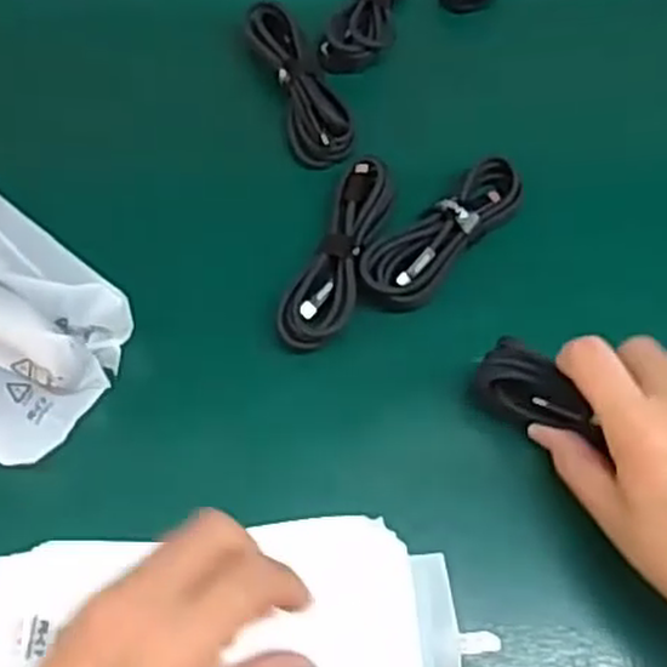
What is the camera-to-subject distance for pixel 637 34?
0.563 m

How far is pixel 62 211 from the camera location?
57.6 centimetres

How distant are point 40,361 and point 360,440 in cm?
18.3

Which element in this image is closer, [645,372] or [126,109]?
[645,372]

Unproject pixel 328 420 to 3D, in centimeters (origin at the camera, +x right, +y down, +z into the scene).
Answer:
(-0.5, 4.8, 49.1)

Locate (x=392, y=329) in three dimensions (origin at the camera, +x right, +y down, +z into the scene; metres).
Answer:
(0.031, -0.003, 0.491)

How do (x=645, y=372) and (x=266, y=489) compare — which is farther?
(x=266, y=489)

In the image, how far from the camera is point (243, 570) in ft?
1.025

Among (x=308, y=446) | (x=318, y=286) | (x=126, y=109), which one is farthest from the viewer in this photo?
(x=126, y=109)

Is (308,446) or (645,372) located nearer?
(645,372)

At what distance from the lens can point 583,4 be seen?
57.2 centimetres

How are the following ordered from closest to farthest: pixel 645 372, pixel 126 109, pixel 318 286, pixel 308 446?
pixel 645 372
pixel 318 286
pixel 308 446
pixel 126 109

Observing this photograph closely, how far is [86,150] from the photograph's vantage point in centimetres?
58.4

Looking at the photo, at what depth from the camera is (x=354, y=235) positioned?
45.6 centimetres

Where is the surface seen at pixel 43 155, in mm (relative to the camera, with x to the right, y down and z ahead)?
(-199, -122, 575)

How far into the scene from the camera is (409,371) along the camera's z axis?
1.607 feet

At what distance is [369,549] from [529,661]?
0.273 feet

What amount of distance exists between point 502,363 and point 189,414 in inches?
6.90

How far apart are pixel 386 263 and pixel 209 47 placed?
0.246 meters

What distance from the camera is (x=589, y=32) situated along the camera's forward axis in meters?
0.566

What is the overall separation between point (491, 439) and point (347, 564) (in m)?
0.119

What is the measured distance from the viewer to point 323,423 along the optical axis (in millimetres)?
490

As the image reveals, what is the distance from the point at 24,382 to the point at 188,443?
10.6 cm
